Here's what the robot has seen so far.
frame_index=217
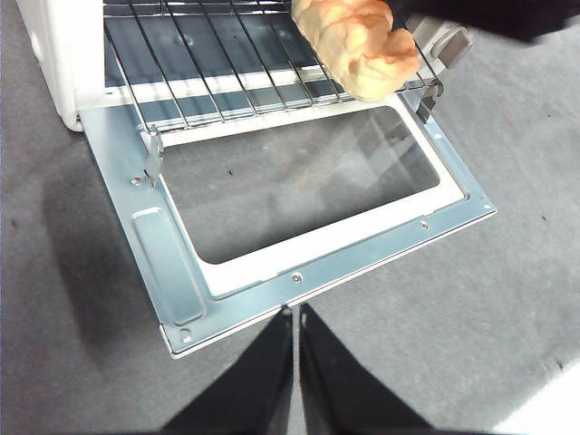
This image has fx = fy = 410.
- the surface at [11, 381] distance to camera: 22 cm.
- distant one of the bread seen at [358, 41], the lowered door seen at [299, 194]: The lowered door.
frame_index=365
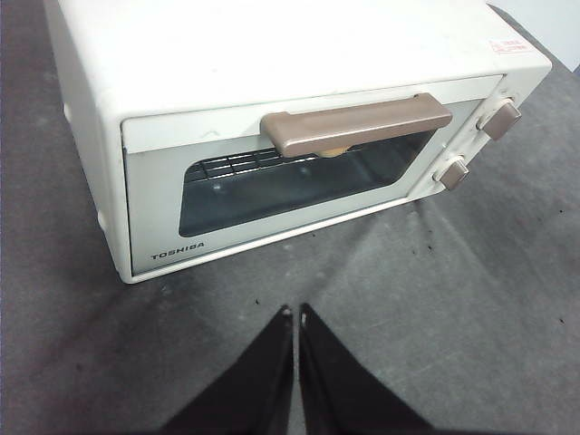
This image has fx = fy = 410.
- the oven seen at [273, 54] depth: 24 cm.
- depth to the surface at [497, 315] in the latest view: 45 cm.
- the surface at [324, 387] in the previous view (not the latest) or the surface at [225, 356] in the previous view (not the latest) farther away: The surface at [225, 356] in the previous view (not the latest).
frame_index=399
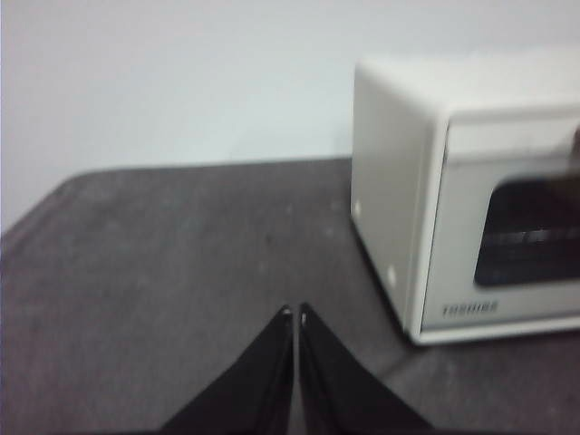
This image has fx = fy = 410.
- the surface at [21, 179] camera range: 72 cm.
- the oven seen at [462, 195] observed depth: 25 cm.
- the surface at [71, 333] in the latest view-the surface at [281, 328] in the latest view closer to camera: The surface at [281, 328] in the latest view.
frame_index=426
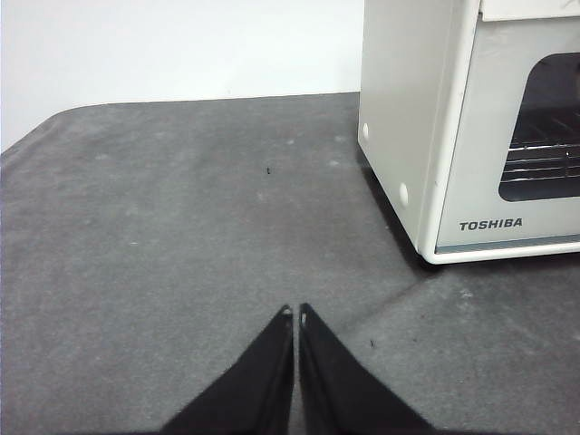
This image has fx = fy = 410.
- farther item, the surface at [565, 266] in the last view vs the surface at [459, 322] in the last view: The surface at [565, 266] in the last view.
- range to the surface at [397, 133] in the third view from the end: 27 cm.
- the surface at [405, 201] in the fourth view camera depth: 30 cm.
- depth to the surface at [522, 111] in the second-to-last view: 23 cm.
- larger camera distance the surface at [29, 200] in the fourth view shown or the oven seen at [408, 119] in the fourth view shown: The surface at [29, 200] in the fourth view shown.
